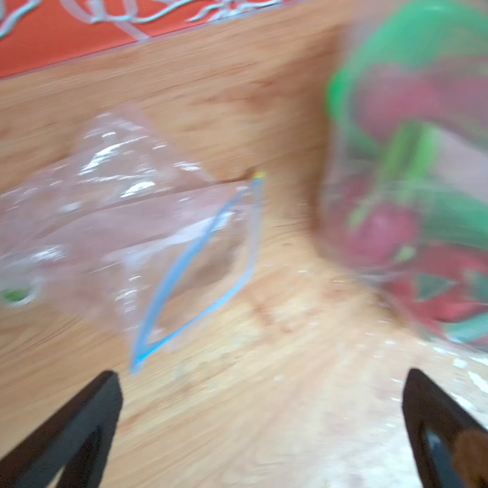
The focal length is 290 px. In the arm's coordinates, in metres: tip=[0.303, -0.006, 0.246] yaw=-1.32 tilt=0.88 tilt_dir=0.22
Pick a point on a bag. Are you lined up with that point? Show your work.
Bag: pixel (121, 233)
Going straight down, the gripper lands at: (250, 365)
Error right in the image ≈ -0.154 m
Error up in the image ≈ 0.136 m
Image right, in the arm's axes = (cos(yaw), sin(yaw)) = (cos(-1.32), sin(-1.32)) = (0.248, -0.969)
Image up, in the arm's axes = (-sin(yaw), cos(yaw)) = (0.969, 0.248)
Move = error right × image right + error up × image up = -0.154 × (0.248, -0.969) + 0.136 × (0.969, 0.248) = (0.094, 0.183) m
Target = tip + move = (0.303, -0.006) + (0.094, 0.183) = (0.397, 0.177) m
Distance to move = √(0.094² + 0.183²) = 0.206 m
Lined up (within 0.02 m)? 0.206 ≥ 0.02, so no
